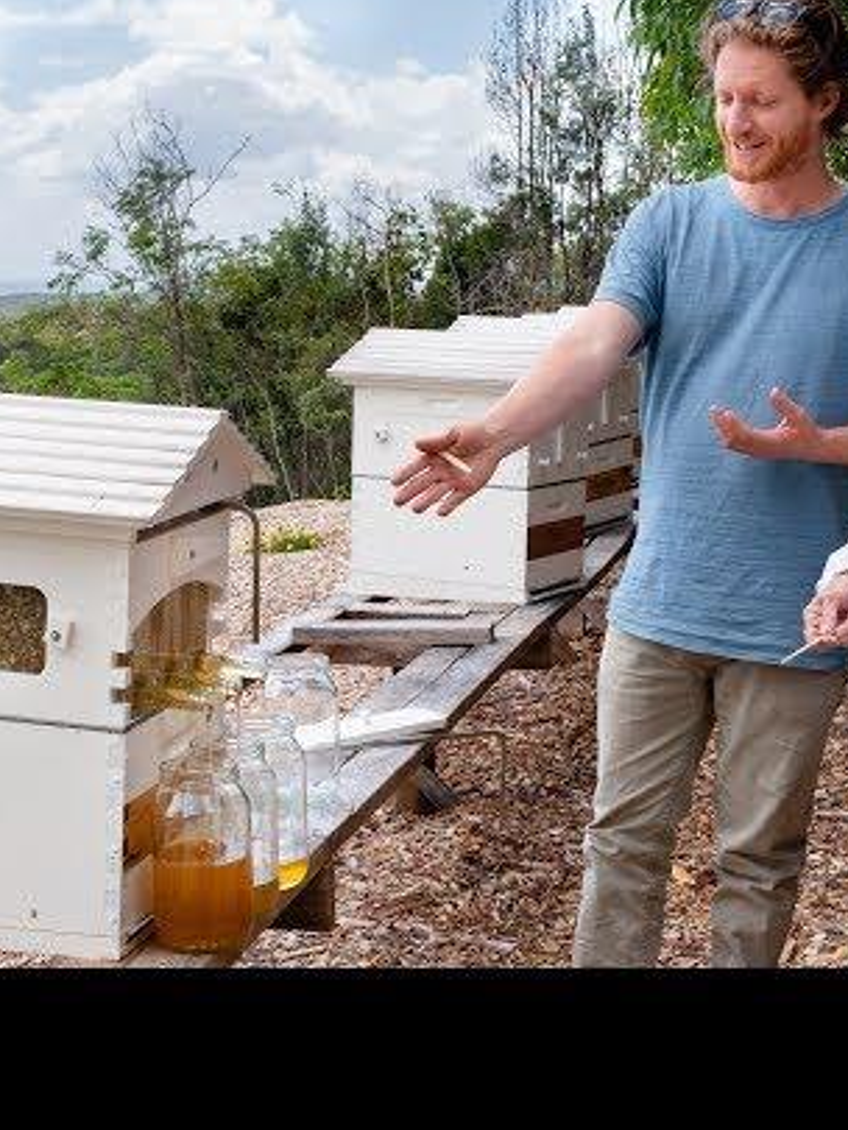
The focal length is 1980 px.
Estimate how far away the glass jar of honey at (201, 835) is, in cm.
261.3
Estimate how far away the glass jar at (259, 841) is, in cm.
278.9
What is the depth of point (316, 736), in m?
3.768
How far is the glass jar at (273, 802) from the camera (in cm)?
300.6
